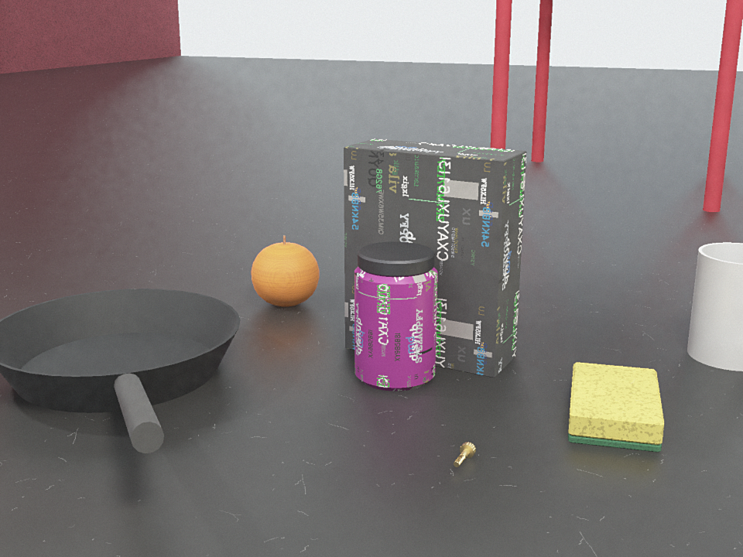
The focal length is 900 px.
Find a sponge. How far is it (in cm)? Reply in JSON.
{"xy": [615, 408], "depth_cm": 74.0}
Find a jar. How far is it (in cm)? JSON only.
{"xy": [395, 316], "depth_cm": 80.7}
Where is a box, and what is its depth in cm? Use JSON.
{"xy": [459, 230], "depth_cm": 84.0}
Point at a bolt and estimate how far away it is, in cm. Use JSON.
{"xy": [465, 452], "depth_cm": 70.5}
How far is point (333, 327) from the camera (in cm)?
99.7
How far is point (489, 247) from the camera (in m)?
0.830
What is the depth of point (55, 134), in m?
2.397
